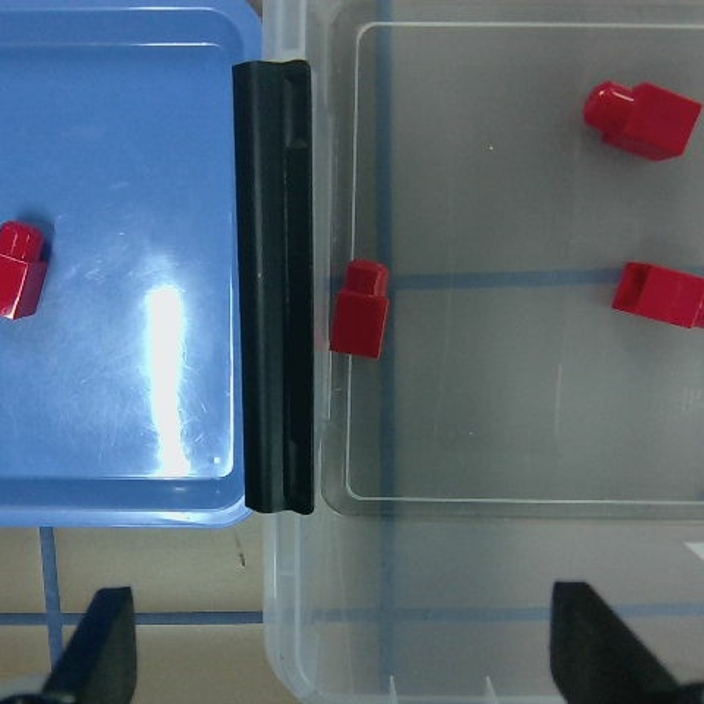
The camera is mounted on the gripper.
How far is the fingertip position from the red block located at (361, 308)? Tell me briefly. Straight-line range from the fingertips to the red block located at (361, 308): 262 mm.
